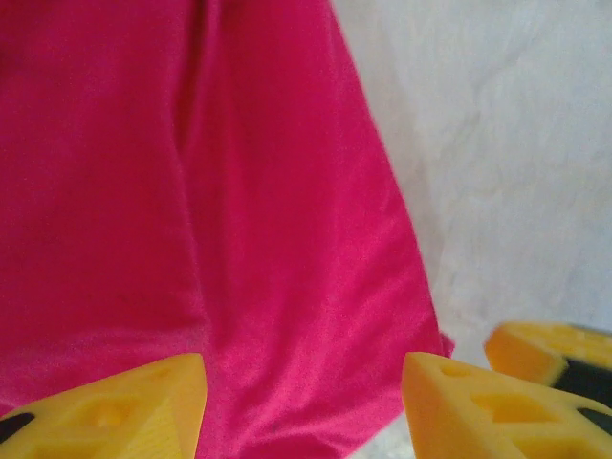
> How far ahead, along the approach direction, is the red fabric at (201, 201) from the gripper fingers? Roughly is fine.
3 in
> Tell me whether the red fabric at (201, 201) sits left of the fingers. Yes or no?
Yes
